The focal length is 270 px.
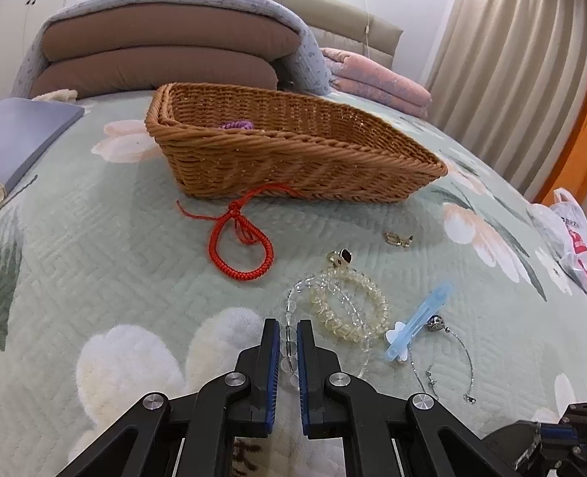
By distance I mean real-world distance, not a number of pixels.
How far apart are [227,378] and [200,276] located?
0.079m

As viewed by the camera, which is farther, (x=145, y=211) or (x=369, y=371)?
(x=145, y=211)

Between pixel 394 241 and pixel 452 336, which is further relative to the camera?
pixel 394 241

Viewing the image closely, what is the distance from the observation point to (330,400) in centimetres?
7.4

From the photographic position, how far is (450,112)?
1.678 meters

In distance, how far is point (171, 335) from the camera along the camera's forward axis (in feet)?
0.370

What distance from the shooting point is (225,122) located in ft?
0.955

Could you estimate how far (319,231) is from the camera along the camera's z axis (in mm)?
203

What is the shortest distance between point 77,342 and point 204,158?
12.8 centimetres

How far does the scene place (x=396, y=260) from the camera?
0.668 ft

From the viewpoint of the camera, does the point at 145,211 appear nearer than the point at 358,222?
Yes

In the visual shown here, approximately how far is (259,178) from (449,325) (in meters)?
0.178

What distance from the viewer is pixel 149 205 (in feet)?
0.581

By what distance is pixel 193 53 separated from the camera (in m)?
0.461

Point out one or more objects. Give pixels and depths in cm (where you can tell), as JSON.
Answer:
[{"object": "bed", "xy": [80, 273], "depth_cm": 11.9}, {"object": "thin silver chain bracelet", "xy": [436, 323]}, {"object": "red braided cord", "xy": [242, 243]}, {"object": "small gold earring", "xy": [397, 239], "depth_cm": 22.9}, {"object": "clear bead bracelet", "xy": [291, 308]}, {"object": "wicker basket", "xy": [296, 157], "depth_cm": 17.4}]

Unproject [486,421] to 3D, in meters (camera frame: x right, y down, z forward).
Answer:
(0.125, 0.113, 0.105)

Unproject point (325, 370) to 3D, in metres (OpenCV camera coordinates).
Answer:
(0.012, 0.047, 0.086)

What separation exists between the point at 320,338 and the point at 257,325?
34mm
